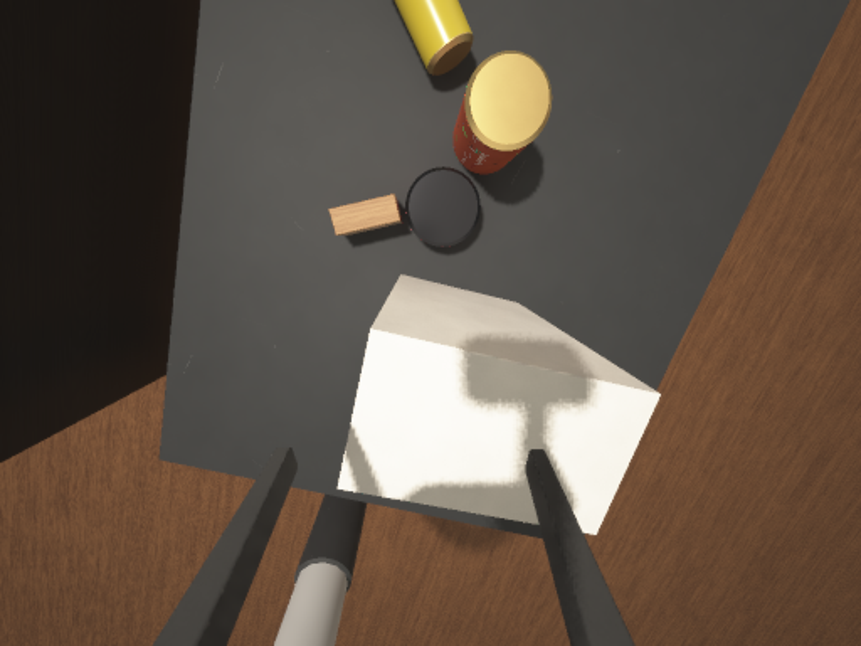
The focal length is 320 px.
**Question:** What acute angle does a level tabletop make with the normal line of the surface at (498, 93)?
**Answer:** 90 deg

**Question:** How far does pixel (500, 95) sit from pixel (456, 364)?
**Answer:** 9.3 inches

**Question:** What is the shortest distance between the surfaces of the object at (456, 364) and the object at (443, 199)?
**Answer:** 1.7 inches

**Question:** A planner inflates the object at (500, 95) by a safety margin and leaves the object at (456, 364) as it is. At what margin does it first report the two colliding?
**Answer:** 5.4 inches

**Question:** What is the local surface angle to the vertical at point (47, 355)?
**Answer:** 0 deg

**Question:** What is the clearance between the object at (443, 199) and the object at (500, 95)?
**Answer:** 0.5 inches

